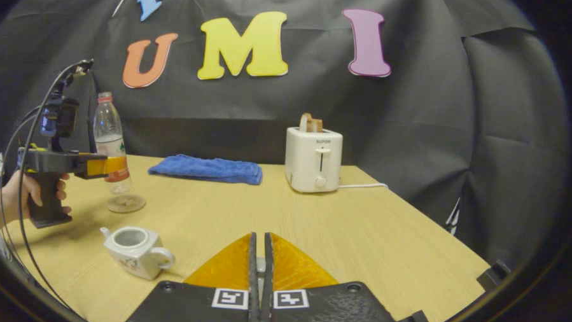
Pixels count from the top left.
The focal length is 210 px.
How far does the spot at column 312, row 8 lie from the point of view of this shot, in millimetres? about 560 millimetres
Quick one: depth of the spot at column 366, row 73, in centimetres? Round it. about 58 centimetres
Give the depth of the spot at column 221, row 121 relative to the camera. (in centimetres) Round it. about 70 centimetres
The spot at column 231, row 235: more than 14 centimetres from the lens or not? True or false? true
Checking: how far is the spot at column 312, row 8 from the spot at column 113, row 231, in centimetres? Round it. about 96 centimetres
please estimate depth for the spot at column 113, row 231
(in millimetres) about 235 millimetres
